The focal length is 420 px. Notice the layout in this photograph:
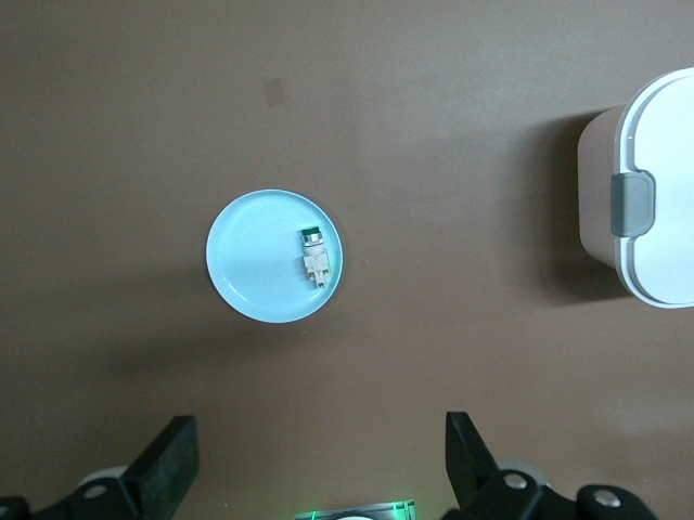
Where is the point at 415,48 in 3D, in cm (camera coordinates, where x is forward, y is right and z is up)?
(52.2, 8.2, 27.1)

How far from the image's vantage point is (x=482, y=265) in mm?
584

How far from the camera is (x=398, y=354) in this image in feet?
2.018

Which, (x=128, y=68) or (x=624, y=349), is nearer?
(x=128, y=68)

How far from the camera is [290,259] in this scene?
22.90 inches

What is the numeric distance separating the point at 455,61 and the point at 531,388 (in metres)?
0.474

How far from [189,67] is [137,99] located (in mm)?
80

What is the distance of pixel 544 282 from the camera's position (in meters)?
0.589

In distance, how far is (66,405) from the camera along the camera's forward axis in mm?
638

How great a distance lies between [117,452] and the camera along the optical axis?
655 mm

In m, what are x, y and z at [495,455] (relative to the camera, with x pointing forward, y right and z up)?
(0.651, 0.225, -0.298)

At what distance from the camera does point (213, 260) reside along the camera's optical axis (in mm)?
574

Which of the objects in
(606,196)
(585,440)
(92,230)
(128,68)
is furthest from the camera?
(585,440)

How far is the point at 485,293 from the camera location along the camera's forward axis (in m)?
0.593

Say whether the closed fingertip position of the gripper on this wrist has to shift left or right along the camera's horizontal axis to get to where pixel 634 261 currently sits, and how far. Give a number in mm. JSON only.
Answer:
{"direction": "right", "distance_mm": 301}

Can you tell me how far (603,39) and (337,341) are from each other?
0.523m

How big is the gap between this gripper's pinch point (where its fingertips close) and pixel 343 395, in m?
0.486

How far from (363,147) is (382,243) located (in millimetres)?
130

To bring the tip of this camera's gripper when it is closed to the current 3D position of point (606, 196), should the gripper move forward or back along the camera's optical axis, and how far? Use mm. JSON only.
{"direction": "forward", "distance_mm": 285}

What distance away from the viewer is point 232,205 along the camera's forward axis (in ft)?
1.822

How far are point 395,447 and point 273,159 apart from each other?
1.531ft

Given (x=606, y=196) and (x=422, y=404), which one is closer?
(x=606, y=196)

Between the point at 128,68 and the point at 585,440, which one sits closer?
the point at 128,68

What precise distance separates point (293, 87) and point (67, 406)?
0.582m

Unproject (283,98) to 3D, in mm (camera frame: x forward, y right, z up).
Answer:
(537, -86, 214)

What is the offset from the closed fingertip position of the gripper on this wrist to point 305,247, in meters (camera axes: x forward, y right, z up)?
(0.386, -0.049, 0.084)

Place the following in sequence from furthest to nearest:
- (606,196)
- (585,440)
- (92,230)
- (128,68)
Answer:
(585,440), (92,230), (128,68), (606,196)
